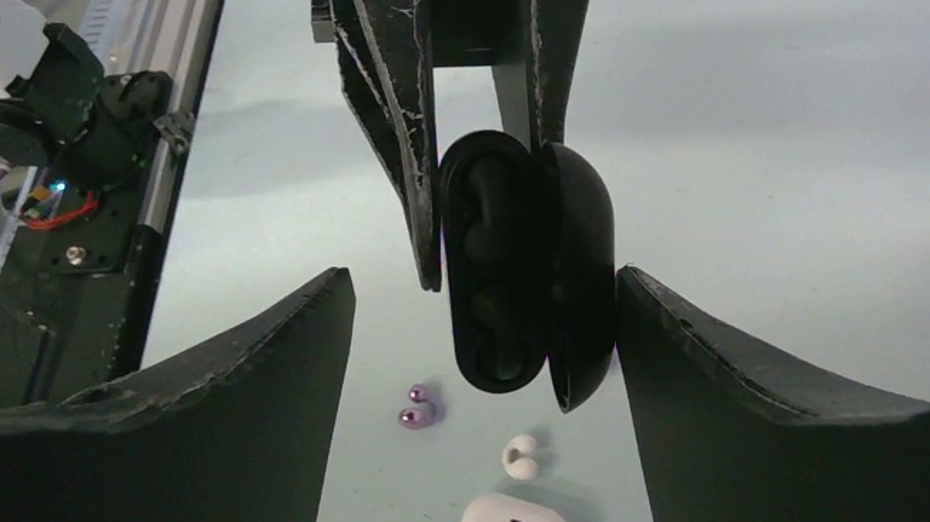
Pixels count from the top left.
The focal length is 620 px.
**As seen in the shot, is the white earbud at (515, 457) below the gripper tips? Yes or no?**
Yes.

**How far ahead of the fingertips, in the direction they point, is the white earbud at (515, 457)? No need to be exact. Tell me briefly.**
2 inches.

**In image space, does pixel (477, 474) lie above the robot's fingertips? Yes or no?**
No.

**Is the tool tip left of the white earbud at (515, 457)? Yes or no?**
yes

